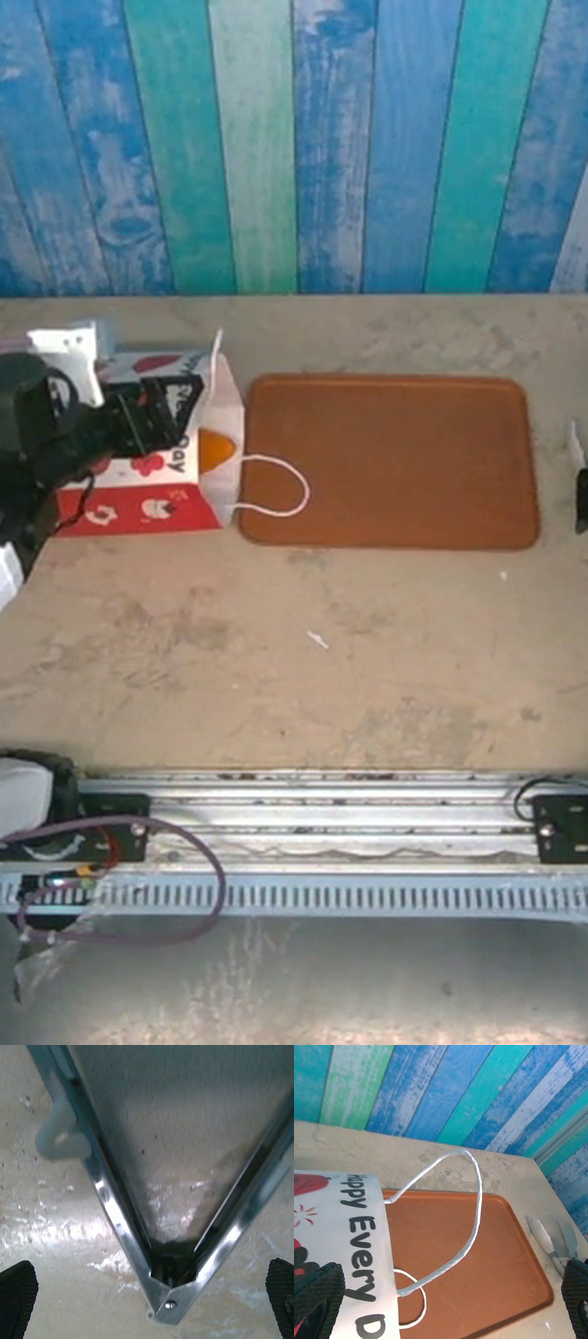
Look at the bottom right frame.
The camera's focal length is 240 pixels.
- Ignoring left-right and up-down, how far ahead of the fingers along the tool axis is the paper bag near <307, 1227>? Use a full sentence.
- Along where the gripper points, the separation between its tips and the paper bag near <307, 1227> is 7.2 cm.
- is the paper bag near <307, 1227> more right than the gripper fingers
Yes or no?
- no
